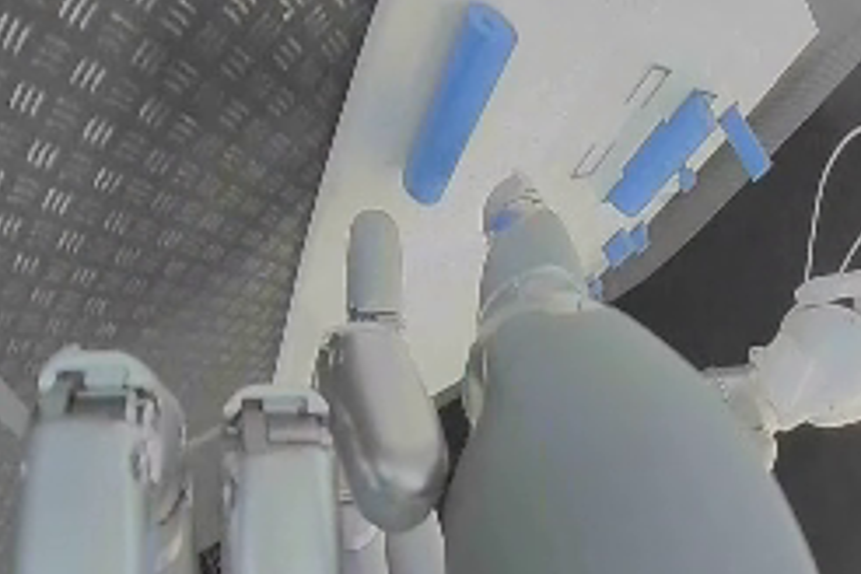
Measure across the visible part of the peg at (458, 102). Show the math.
True span ≈ 5.0 cm
Opposite edges: (421, 202), (494, 9)
Span in the image = √((494 − 421)² + (202 − 9)²) = 206 px
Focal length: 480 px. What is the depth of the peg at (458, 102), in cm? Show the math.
Depth = focal length × true span ÷ span in the image = 480 × 5.0 ÷ 206 = 11.7 cm
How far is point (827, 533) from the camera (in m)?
0.912
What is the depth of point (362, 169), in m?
0.136
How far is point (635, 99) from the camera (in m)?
0.185
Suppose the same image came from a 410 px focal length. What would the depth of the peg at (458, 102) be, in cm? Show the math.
Depth = focal length × true span ÷ span in the image = 410 × 5.0 ÷ 206 = 10.0 cm
